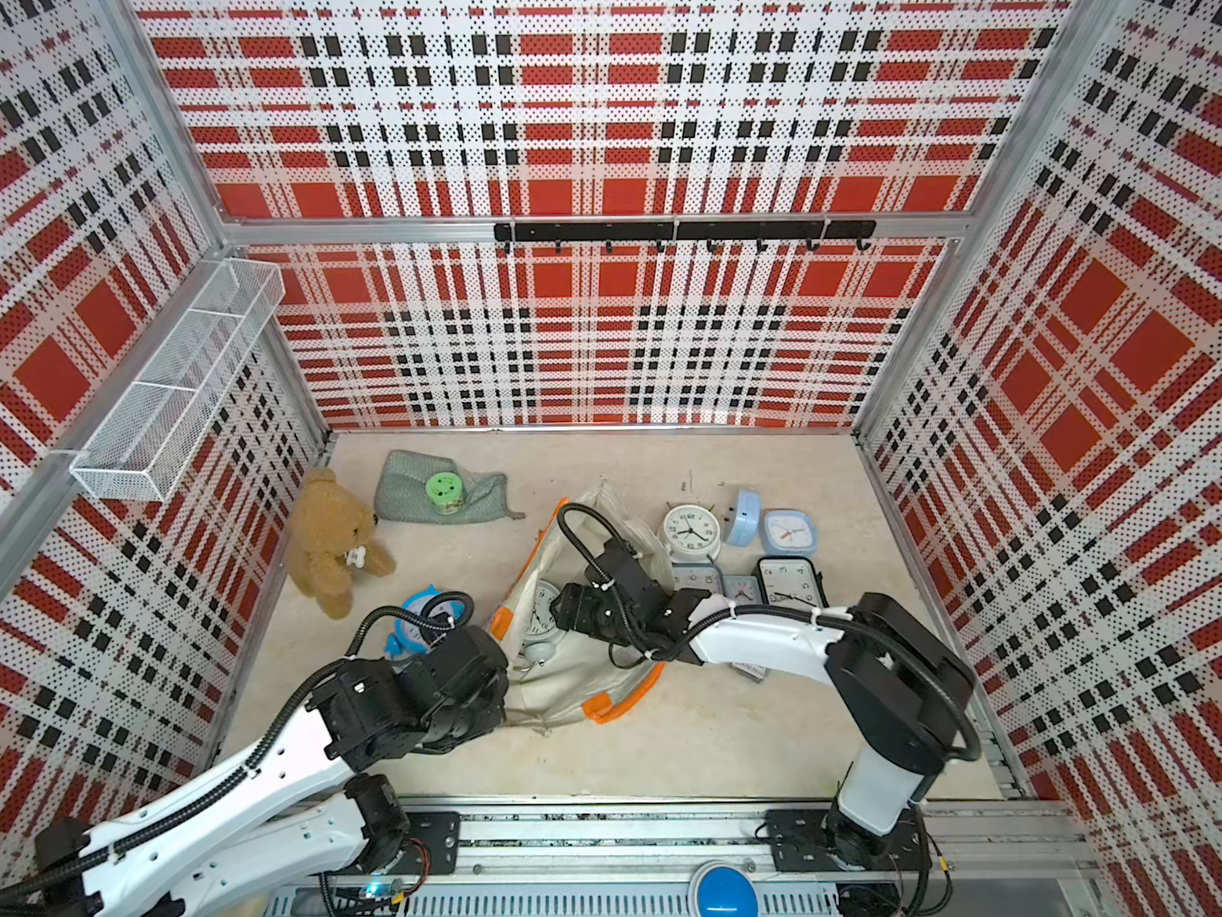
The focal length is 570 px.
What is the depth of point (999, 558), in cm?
89.0
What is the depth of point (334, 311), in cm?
104.7
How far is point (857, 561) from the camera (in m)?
1.029
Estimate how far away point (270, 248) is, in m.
0.951
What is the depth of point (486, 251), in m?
0.964
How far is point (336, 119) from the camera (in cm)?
80.6
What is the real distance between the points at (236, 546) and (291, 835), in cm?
55.0
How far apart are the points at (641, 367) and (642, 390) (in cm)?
6.6
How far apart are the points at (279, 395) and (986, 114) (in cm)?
124.0
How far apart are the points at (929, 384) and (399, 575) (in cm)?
102.2
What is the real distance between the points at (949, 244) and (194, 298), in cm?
117.1
